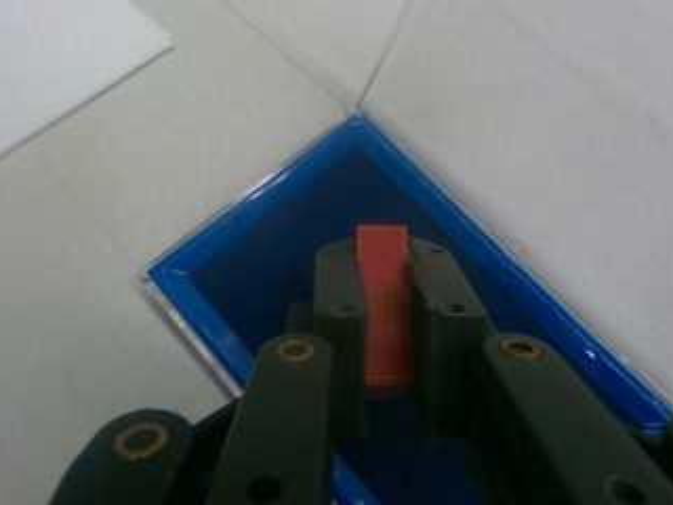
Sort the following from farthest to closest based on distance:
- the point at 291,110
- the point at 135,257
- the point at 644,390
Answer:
the point at 291,110, the point at 135,257, the point at 644,390

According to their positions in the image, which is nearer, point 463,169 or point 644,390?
point 644,390

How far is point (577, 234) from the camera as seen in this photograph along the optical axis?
0.159 m

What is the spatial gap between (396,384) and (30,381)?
0.362 feet

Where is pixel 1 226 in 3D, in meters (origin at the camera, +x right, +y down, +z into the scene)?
(-0.108, -0.008, 0.146)

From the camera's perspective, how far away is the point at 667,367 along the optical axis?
147 mm

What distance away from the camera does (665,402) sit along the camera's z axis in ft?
0.411

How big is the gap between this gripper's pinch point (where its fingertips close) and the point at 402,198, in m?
0.040

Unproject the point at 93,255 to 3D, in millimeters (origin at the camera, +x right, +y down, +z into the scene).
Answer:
(-77, 1, 145)

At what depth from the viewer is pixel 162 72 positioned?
0.169m

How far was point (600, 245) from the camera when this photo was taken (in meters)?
0.158

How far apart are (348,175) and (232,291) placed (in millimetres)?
50

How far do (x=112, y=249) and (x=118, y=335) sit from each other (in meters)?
0.028

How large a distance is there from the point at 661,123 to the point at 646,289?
7.0 cm

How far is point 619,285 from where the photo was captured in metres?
0.154

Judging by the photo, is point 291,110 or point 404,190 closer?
point 404,190

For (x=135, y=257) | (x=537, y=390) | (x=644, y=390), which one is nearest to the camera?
(x=537, y=390)

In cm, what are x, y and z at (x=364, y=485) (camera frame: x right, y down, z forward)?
(0.7, 5.9, 11.5)

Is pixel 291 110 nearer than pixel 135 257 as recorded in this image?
No

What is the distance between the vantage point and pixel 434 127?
0.554 ft

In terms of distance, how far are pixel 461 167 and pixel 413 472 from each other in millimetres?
102

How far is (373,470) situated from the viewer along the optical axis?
0.116 meters

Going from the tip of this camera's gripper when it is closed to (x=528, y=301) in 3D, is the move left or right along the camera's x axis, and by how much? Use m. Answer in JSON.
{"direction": "right", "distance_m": 0.047}

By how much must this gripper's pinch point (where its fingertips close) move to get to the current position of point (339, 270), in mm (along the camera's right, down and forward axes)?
(-9, -3, -18)

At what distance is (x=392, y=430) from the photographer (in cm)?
11.9

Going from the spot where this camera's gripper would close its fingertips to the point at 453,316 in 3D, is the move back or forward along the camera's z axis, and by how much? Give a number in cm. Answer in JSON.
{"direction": "back", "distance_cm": 3.7}

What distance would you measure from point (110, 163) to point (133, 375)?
72 mm
